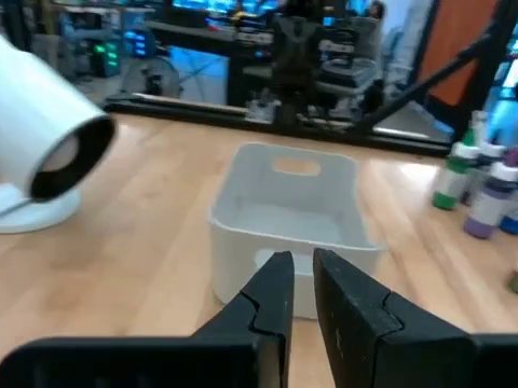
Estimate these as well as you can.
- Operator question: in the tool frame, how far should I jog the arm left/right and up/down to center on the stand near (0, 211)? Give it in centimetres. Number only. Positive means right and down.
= (-28.0, 7.6)
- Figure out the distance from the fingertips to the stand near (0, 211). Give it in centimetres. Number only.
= 36.7
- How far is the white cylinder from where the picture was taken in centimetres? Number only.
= 29.3
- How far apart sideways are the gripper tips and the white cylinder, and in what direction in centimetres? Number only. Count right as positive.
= -21.1
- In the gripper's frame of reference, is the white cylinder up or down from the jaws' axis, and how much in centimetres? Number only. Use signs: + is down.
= -1.7
